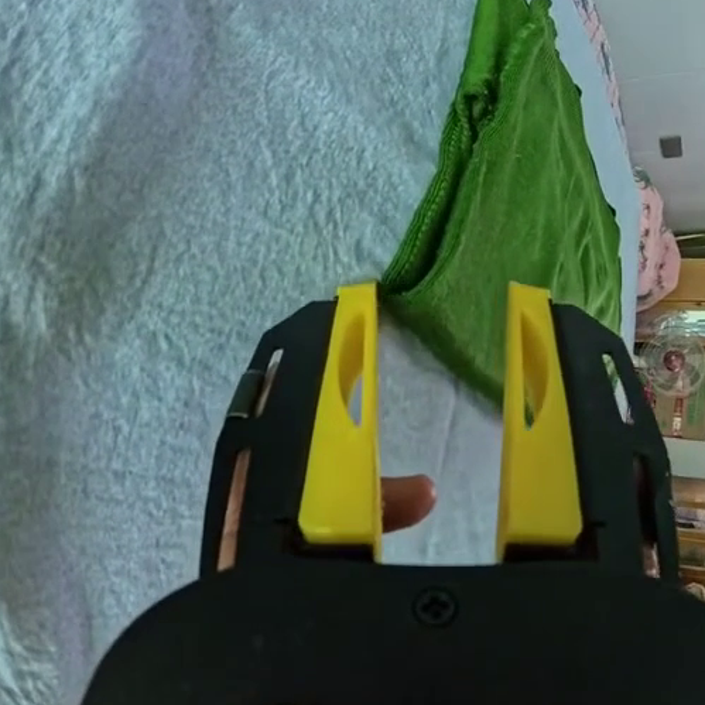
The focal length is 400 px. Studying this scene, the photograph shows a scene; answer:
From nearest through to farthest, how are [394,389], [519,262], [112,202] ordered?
[112,202], [394,389], [519,262]

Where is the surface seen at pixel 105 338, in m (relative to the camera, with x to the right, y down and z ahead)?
(-0.082, -0.002, 0.121)

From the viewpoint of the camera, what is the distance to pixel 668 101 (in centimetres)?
93.6

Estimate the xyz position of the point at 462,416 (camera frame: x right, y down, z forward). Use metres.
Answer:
(0.076, 0.046, 0.275)

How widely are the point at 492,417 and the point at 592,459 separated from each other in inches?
9.73

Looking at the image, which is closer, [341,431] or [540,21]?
[341,431]

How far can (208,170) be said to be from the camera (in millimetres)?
137

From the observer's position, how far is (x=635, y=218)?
841 mm

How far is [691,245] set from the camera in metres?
2.190

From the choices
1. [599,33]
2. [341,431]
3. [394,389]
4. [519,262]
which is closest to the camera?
[341,431]

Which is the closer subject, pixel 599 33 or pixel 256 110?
pixel 256 110

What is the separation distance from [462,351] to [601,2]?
114.3 cm

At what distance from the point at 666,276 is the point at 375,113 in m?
2.456

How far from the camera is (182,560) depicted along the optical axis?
0.147 m

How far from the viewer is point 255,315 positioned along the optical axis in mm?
163

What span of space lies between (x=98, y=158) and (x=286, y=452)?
0.102 meters

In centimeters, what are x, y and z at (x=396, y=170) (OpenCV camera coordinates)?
(2.2, -10.1, 20.8)

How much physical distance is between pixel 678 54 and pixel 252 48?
1.382 metres

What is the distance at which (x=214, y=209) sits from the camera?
0.143 m

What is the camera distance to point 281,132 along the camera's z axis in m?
0.155

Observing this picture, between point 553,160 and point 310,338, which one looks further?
point 553,160

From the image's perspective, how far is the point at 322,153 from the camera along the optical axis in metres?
0.173

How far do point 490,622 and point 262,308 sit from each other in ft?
0.463
